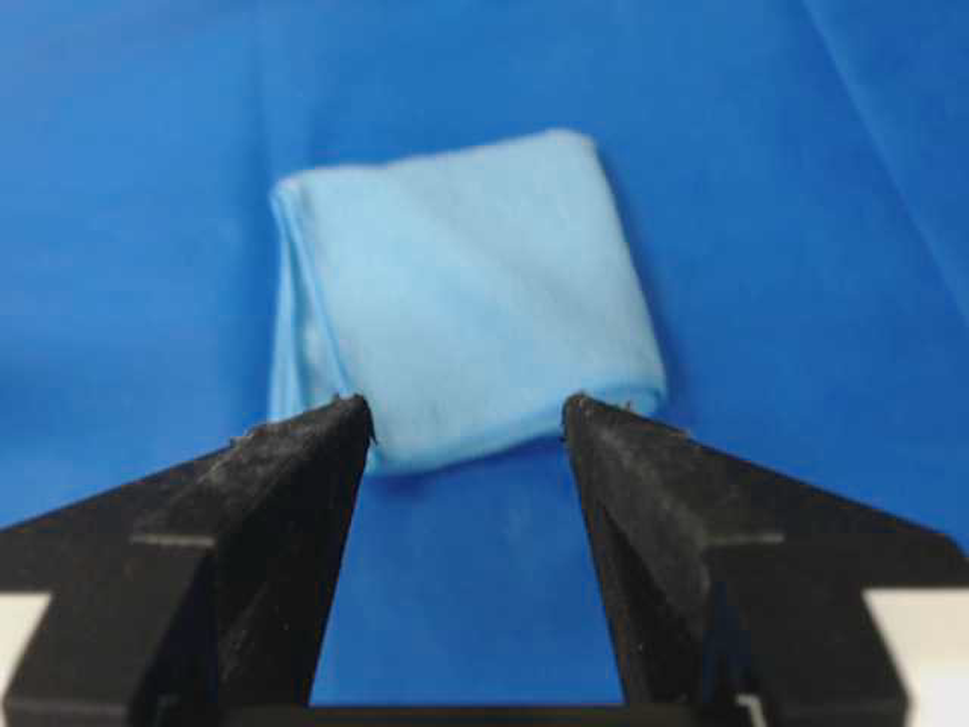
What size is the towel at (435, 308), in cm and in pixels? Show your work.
True span ≈ 15.2 cm
Opposite edges: (275, 335), (638, 276)
Apparent span = √((638 - 275)² + (335 - 276)²) = 368 px
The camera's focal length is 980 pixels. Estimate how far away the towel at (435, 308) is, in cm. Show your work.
Depth = focal length · true span / apparent span = 980 · 15.2 / 368 = 40.5 cm
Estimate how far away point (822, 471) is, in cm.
36.0
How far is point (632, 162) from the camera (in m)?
0.448
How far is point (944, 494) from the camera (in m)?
0.352
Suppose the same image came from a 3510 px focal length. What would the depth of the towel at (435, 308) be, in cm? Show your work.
Depth = focal length · true span / apparent span = 3510 · 15.2 / 368 = 145.0 cm
